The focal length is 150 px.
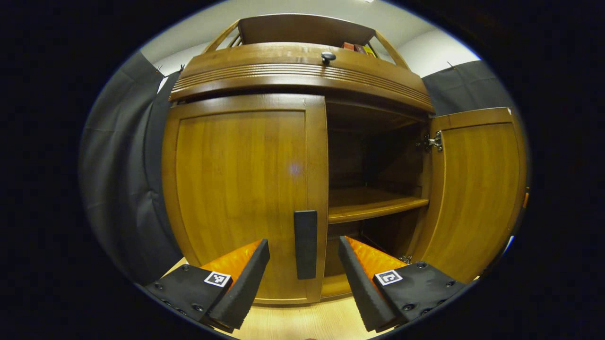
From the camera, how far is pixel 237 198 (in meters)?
0.202

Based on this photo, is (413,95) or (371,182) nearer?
(413,95)

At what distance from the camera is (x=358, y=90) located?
0.198m

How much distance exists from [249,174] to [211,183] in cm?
6.2

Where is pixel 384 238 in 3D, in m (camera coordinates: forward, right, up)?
(0.446, 0.302, -0.279)

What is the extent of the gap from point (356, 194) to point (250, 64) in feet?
1.426

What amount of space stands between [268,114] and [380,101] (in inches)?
7.75

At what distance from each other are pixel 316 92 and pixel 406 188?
1.177 ft

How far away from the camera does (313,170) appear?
0.219 metres

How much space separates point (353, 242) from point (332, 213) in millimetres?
143

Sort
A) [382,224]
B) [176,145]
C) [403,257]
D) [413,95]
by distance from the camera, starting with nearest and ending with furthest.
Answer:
[176,145], [413,95], [403,257], [382,224]

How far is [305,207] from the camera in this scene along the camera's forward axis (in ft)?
0.720

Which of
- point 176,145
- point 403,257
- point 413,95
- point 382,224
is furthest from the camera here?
point 382,224

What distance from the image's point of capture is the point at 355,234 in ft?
2.077

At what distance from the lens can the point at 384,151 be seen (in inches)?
17.80

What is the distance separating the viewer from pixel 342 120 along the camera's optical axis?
34.3cm

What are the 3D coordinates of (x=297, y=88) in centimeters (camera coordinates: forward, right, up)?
(19.3, -0.7, 14.0)

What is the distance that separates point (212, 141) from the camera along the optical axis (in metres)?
0.189

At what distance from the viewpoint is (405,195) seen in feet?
1.110

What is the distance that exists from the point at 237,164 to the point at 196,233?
0.157m

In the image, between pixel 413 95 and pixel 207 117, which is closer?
pixel 207 117

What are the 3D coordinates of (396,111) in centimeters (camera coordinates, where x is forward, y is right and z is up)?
(23.3, 18.6, 13.6)

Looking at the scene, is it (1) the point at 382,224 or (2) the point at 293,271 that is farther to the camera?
(1) the point at 382,224
